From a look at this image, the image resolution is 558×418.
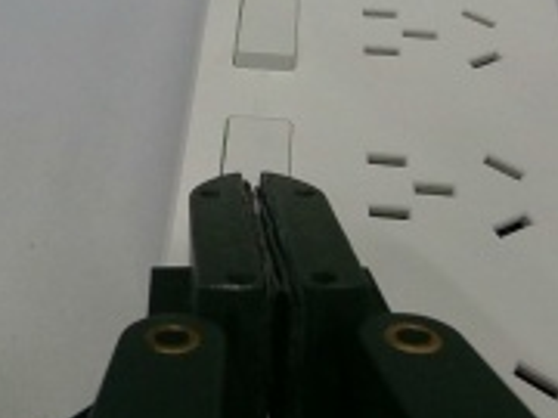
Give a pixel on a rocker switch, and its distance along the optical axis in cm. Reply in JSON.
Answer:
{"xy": [255, 147], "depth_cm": 14.0}

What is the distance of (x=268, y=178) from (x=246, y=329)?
0.03 meters

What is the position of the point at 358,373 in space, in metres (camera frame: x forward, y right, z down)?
(0.073, 0.008, 0.017)

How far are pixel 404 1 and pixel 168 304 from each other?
0.11 meters

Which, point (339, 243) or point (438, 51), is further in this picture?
point (438, 51)

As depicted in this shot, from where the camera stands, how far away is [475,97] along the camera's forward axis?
0.15 metres

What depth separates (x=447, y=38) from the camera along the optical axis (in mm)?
161

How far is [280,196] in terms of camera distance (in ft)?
0.32

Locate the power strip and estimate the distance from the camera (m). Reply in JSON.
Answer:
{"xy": [435, 153], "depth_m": 0.142}

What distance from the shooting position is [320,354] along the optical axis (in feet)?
0.25

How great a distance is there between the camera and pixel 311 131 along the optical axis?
14.3cm

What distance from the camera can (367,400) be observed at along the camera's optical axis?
2.80 inches

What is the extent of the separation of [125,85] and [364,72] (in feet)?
0.21

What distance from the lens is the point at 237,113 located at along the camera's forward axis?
0.14 meters

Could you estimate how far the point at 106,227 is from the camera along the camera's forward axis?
154 mm

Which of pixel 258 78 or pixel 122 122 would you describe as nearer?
pixel 258 78

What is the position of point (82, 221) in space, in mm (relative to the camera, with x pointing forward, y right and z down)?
(154, -46, 3)

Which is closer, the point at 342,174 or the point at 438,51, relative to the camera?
the point at 342,174
